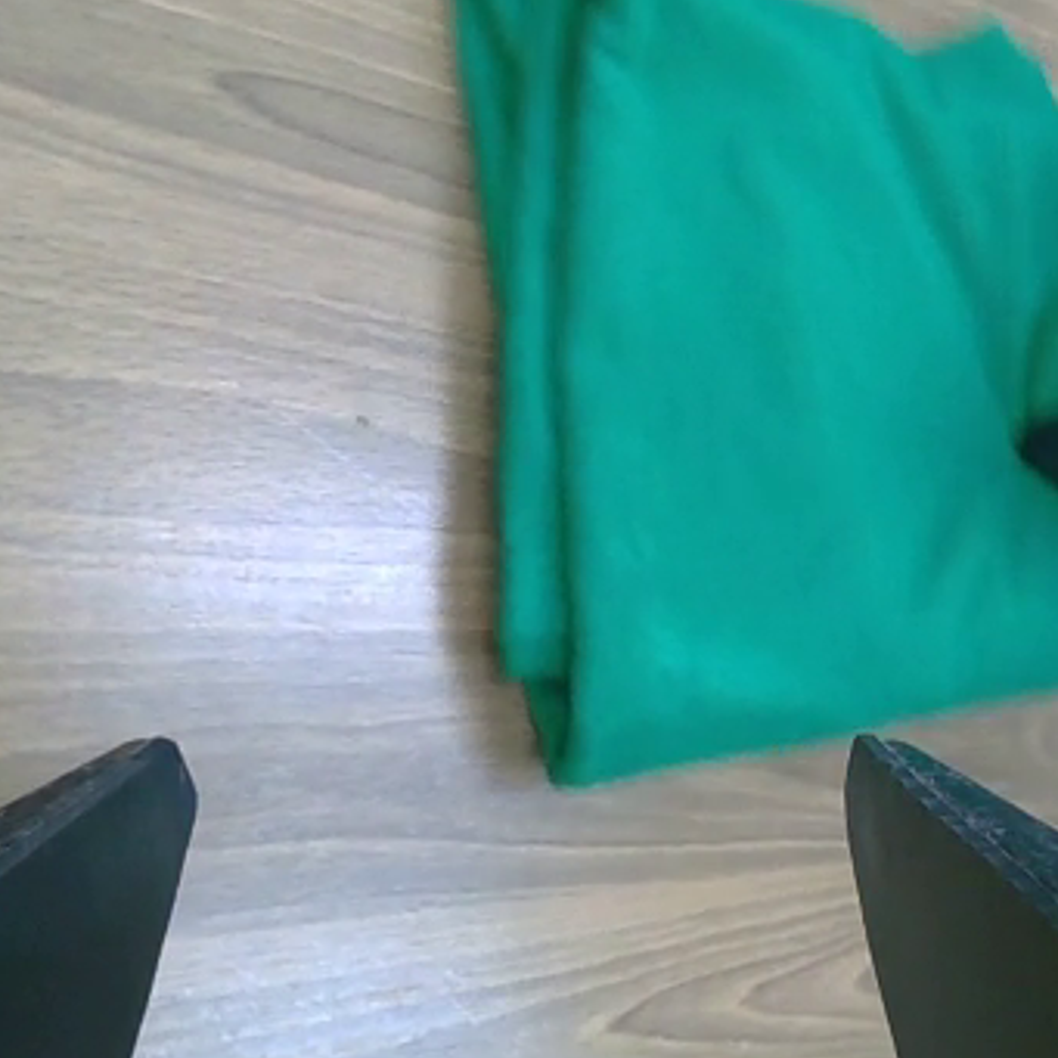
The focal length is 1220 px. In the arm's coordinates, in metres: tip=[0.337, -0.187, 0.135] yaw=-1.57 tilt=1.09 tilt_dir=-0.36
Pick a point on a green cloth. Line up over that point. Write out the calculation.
Green cloth: pixel (798, 249)
Going straight down, the gripper lands at: (205, 756)
Offset right in the picture ~ 0.157 m
Offset up in the picture ~ 0.138 m
Picture right, in the arm's axes = (cos(yaw), sin(yaw)) = (cos(-1.57), sin(-1.57)) = (0.001, -1.000)
Picture up, in the arm's axes = (-sin(yaw), cos(yaw)) = (1.000, 0.001)
Move = offset right * picture right + offset up * picture up = 0.157 * (0.001, -1.000) + 0.138 * (1.000, 0.001) = (0.138, -0.157) m
Target = tip + move = (0.337, -0.187) + (0.138, -0.157) = (0.475, -0.344) m
Length of the move = sqrt(0.138**2 + (-0.157)**2) = 0.209 m
Lined up already (within 0.02 m)? 0.209 >= 0.02, so no
